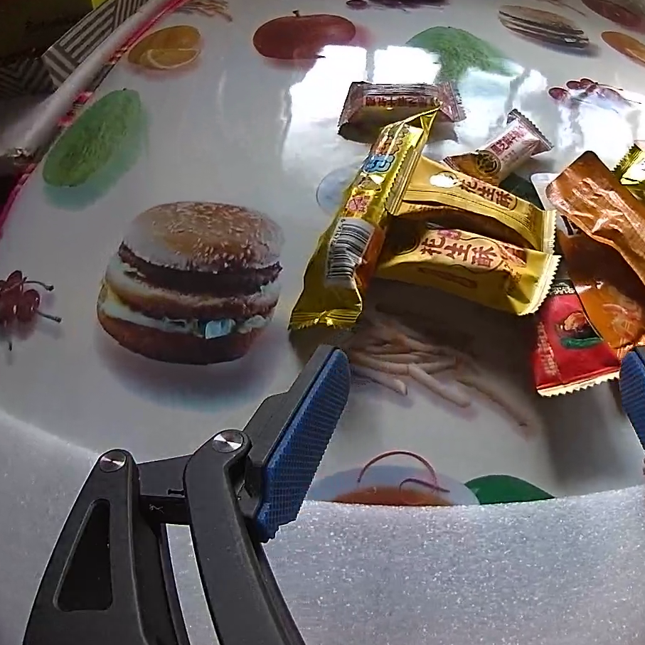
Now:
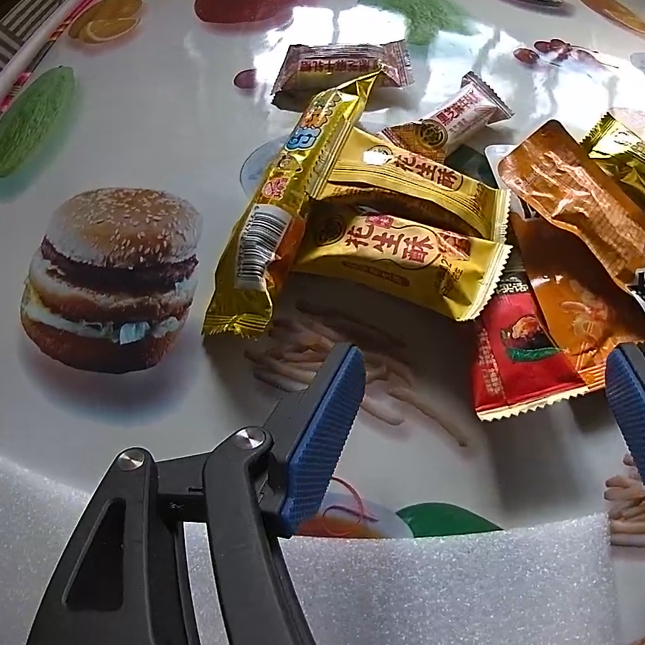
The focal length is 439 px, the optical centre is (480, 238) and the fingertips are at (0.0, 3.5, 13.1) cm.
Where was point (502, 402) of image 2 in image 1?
[558, 382]
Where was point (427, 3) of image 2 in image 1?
[468, 46]
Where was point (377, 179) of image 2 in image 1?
[446, 199]
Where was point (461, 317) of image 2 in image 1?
[522, 312]
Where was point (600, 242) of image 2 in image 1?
[633, 254]
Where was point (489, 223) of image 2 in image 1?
[539, 238]
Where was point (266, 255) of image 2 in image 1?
[354, 259]
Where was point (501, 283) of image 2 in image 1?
[553, 286]
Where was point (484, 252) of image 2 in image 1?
[537, 261]
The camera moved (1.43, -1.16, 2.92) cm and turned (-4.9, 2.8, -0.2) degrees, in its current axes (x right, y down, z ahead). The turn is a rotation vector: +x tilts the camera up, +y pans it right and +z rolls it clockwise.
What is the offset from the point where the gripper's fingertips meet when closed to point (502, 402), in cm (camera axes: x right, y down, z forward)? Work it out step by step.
Same point in image 1: (558, 382)
Lens distortion: small
Without the rotation = (558, 382) rotated by (4.9, -2.8, 0.2) degrees = (534, 341)
Parallax in y = 341 - 402 = -61 px
Pixels from centre = 341 - 238 = 103 px
Depth = (focal length * move down - pixels from centre * move ahead) / parallax = (439 * (-1.16) - 103 * 2.92) / (-61) = (-509.24 - 300.76) / (-61) = -810 / (-61) = 13.3 cm
Right of the camera ~ 0.7 cm
Down from the camera ~ 5.3 cm
From the fingertips = (right, down, depth) - fingertips = (0.7, 5.3, 13.3) - (0.0, 3.5, 13.1) = (0.7, 1.8, 0.2) cm
Would the fingertips close on that exact spot? maybe
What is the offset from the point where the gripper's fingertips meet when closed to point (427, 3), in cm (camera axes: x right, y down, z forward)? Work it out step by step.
Same point in image 1: (468, 46)
Lens distortion: too large to triangulate
Depth ~ 28.4 cm
Right of the camera ~ -3.9 cm
Down from the camera ~ -17.0 cm
From the fingertips = (right, down, depth) - fingertips = (-3.9, -17.0, 28.4) - (0.0, 3.5, 13.1) = (-3.9, -20.5, 15.3) cm
Would the fingertips close on that exact spot? no
